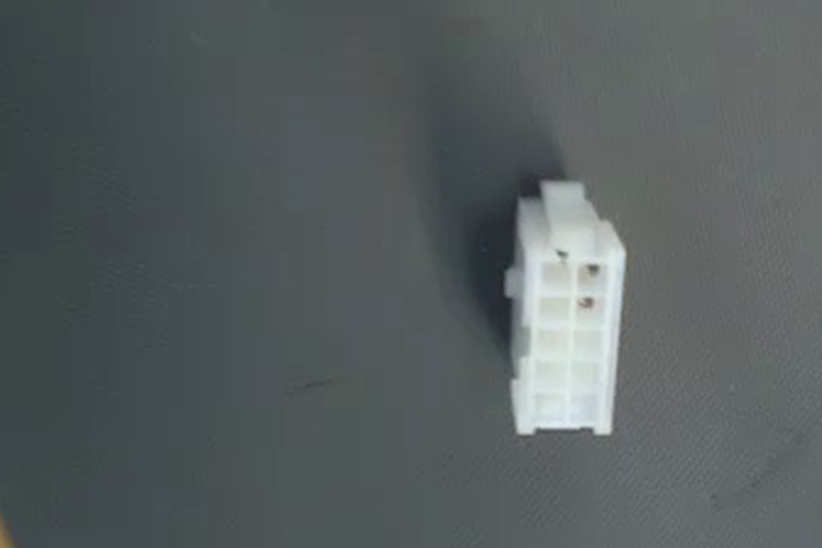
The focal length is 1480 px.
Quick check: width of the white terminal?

~0.013 m

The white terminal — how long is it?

~0.032 m

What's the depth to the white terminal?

~0.179 m

